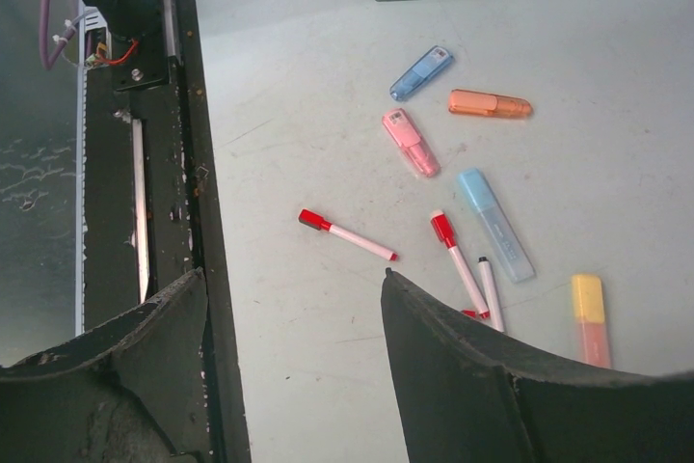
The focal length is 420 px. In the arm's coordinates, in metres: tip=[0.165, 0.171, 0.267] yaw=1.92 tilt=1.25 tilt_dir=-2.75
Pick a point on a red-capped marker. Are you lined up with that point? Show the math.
Red-capped marker: pixel (442, 227)
Spot straight below the gripper: (322, 344)
Offset right in the image ≈ 0.119 m
Offset up in the image ≈ 0.108 m
Image right, in the arm's axes = (cos(yaw), sin(yaw)) = (cos(1.92), sin(1.92)) = (-0.342, 0.940)
Image up, in the arm's axes = (-sin(yaw), cos(yaw)) = (-0.940, -0.342)
Move = offset right × image right + offset up × image up = 0.119 × (-0.342, 0.940) + 0.108 × (-0.940, -0.342) = (-0.142, 0.075) m
New position = tip + move = (0.165, 0.171) + (-0.142, 0.075) = (0.023, 0.246) m
Distance to move = √((-0.142)² + 0.075²) = 0.161 m
Lined up (within 0.02 m)? 0.161 ≥ 0.02, so no
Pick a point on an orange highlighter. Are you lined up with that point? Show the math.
Orange highlighter: pixel (476, 103)
Spot straight below the gripper: (322, 344)
Offset right in the image ≈ 0.169 m
Offset up in the image ≈ 0.246 m
Image right, in the arm's axes = (cos(yaw), sin(yaw)) = (cos(1.92), sin(1.92)) = (-0.342, 0.940)
Image up, in the arm's axes = (-sin(yaw), cos(yaw)) = (-0.940, -0.342)
Move = offset right × image right + offset up × image up = 0.169 × (-0.342, 0.940) + 0.246 × (-0.940, -0.342) = (-0.289, 0.075) m
New position = tip + move = (0.165, 0.171) + (-0.289, 0.075) = (-0.124, 0.246) m
Distance to move = √((-0.289)² + 0.075²) = 0.299 m
Lined up (within 0.02 m)? 0.299 ≥ 0.02, so no
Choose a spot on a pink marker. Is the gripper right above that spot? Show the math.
Pink marker: pixel (312, 219)
Spot straight below the gripper: (322, 344)
Offset right in the image ≈ -0.008 m
Offset up in the image ≈ 0.121 m
Image right, in the arm's axes = (cos(yaw), sin(yaw)) = (cos(1.92), sin(1.92)) = (-0.342, 0.940)
Image up, in the arm's axes = (-sin(yaw), cos(yaw)) = (-0.940, -0.342)
Move = offset right × image right + offset up × image up = -0.008 × (-0.342, 0.940) + 0.121 × (-0.940, -0.342) = (-0.111, -0.049) m
New position = tip + move = (0.165, 0.171) + (-0.111, -0.049) = (0.054, 0.122) m
Distance to move = √((-0.111)² + (-0.049)²) = 0.121 m
Lined up (within 0.02 m)? 0.121 ≥ 0.02, so no
